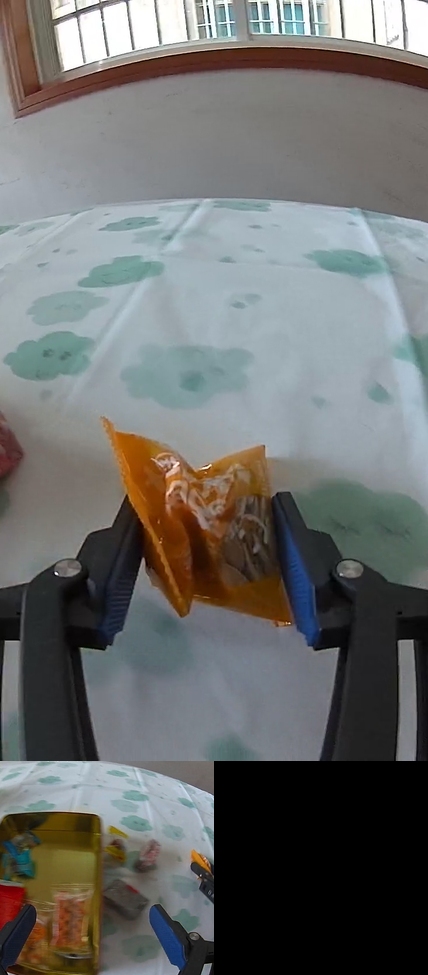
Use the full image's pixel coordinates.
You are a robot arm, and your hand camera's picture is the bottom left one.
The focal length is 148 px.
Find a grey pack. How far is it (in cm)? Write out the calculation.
Position in the image: (125, 898)
Edge pixels: (116, 908), (133, 887)
Span in the image = sqrt((133 - 116)^2 + (908 - 887)^2) = 27 px
Actual span: about 3.7 cm
Depth = focal length * actual span / span in the image = 148 * 3.7 / 27 = 20.3 cm
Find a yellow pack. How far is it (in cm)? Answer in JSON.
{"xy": [115, 848], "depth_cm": 23.5}
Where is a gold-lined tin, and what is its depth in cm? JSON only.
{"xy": [70, 836], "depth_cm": 26.6}
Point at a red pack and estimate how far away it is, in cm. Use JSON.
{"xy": [3, 905], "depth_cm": 17.0}
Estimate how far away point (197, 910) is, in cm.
21.5
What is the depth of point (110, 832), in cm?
25.6
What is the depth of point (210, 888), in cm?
16.6
